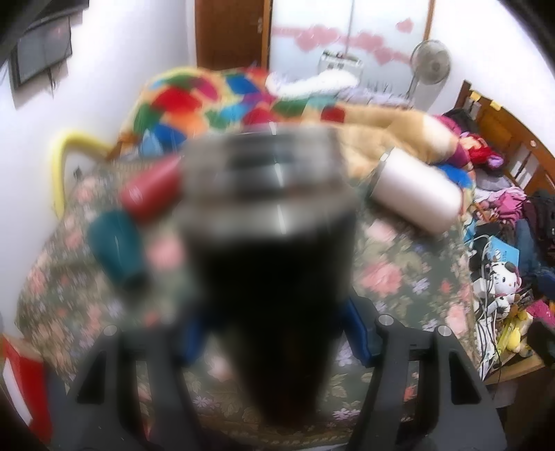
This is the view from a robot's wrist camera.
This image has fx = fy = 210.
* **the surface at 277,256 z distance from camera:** 5.7 centimeters
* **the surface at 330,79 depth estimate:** 76.5 centimeters
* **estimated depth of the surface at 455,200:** 21.4 centimeters
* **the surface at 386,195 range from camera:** 26.7 centimeters
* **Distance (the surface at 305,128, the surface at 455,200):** 27.7 centimeters
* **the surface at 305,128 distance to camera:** 6.4 centimeters
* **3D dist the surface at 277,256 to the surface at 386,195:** 26.3 centimeters
